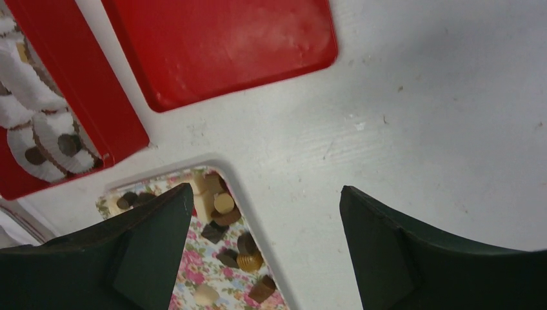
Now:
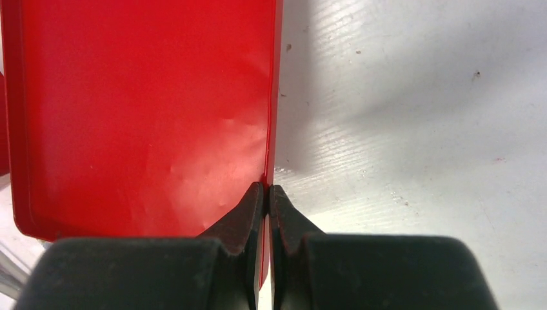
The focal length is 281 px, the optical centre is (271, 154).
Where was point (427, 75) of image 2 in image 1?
[504, 121]
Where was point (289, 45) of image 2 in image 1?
[401, 87]
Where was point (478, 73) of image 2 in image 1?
[541, 124]
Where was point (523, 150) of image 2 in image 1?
out of view
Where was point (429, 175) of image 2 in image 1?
[489, 191]
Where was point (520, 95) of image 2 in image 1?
out of view
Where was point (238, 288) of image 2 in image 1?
on the gripper
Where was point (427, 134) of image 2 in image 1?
[494, 162]
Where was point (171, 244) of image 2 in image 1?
on the gripper
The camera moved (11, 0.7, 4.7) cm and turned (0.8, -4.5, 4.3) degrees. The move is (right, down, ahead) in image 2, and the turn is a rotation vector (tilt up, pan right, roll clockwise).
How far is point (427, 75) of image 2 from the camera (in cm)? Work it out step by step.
In image 1: (504, 121)
Lens distortion: small
Corrected for the turn = (504, 121) rotated by (-0.8, 4.5, -4.3) degrees = (540, 103)
Shift in x = 540 - 427 = 113 px
Pixels from centre = 540 - 271 = 269 px
Depth = (focal length * move right - pixels from centre * move ahead) / shift = (281 * 11 - 269 * 4.7) / 113 = (3091 - 1264.3) / 113 = 1826.7 / 113 = 16.2 cm
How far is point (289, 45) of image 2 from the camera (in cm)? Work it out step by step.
In image 1: (401, 87)
Lens distortion: small
Corrected for the turn = (401, 87) rotated by (-0.8, 4.5, -4.3) degrees = (423, 78)
Shift in x = 423 - 289 = 134 px
Pixels from centre = 423 - 271 = 152 px
Depth = (focal length * move right - pixels from centre * move ahead) / shift = (281 * 11 - 152 * 4.7) / 134 = (3091 - 714.4) / 134 = 2376.6 / 134 = 17.7 cm
